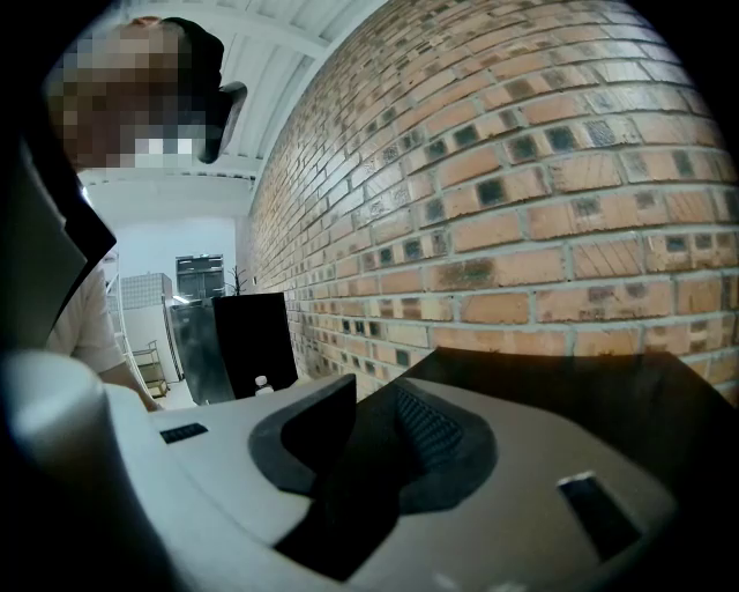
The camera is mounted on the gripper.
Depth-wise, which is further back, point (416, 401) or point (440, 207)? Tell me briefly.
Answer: Of point (416, 401) and point (440, 207), the more distant from the viewpoint is point (440, 207).
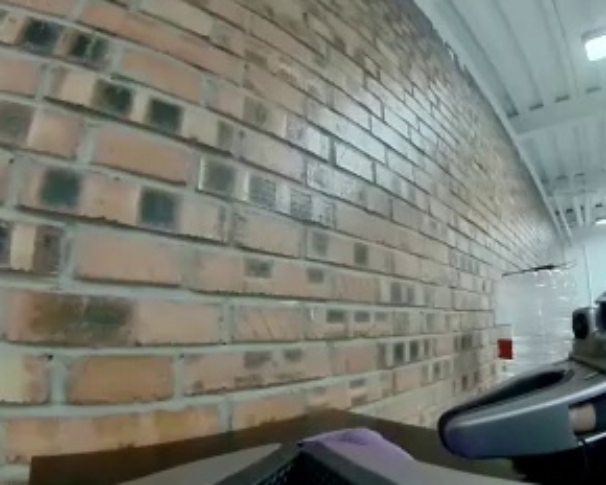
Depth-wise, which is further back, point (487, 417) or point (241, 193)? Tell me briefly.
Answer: Of point (487, 417) and point (241, 193), the more distant from the viewpoint is point (241, 193).
